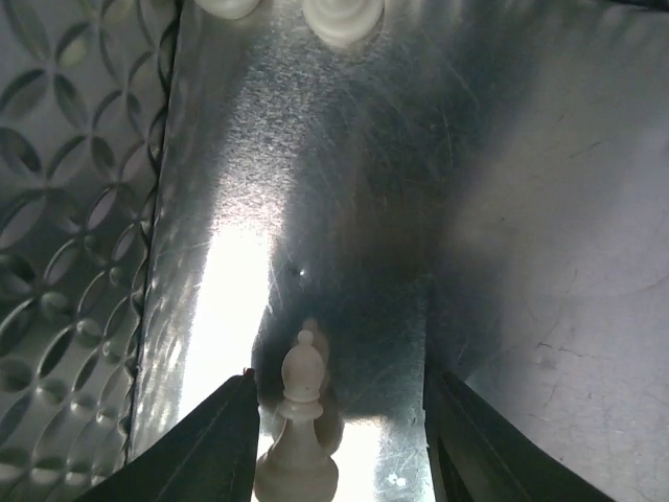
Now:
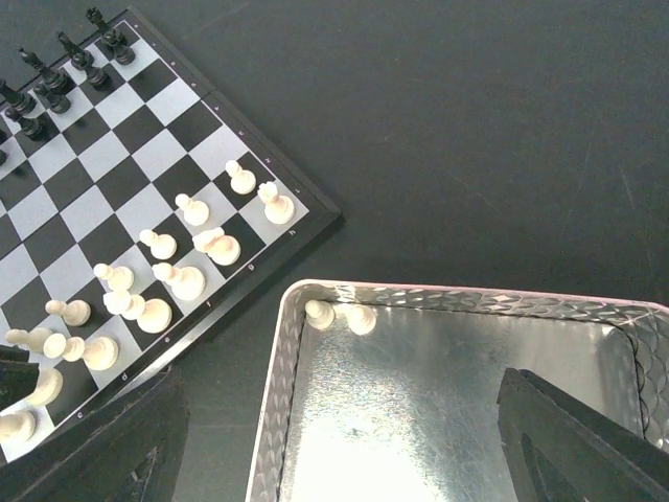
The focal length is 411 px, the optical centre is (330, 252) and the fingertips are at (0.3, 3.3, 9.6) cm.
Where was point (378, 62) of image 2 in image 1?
out of view
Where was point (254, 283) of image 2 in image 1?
out of view
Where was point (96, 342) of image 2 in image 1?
out of view
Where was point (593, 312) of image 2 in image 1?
out of view
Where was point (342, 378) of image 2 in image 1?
[275, 156]
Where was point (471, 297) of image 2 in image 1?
out of view
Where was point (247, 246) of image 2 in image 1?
out of view
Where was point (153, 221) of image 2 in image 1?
out of view
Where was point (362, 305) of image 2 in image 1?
out of view
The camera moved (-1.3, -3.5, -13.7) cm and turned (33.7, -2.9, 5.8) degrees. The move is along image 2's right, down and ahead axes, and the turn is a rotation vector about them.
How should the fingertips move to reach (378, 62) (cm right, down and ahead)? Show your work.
Same point in image 1: out of view, so can't triangulate
Estimated depth ≈ 29.6 cm
Right of the camera = (x - centre x) · depth / focal length = (378 - 330) · 29.6 / 411 = 3.5 cm
Down from the camera = (y - centre y) · depth / focal length = (62 - 252) · 29.6 / 411 = -13.7 cm
Offset = (right, down, depth) - fingertips = (3.5, -13.7, 29.6) - (0.3, 3.3, 9.6) = (3.2, -17.0, 20.0) cm
Between the fingers? no
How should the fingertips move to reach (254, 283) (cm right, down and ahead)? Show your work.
Same point in image 1: out of view, so can't triangulate
Estimated depth ≈ 23.8 cm
Right of the camera = (x - centre x) · depth / focal length = (254 - 330) · 23.8 / 411 = -4.4 cm
Down from the camera = (y - centre y) · depth / focal length = (283 - 252) · 23.8 / 411 = 1.8 cm
Offset = (right, down, depth) - fingertips = (-4.4, 1.8, 23.8) - (0.3, 3.3, 9.6) = (-4.7, -1.5, 14.2) cm
Between the fingers? no
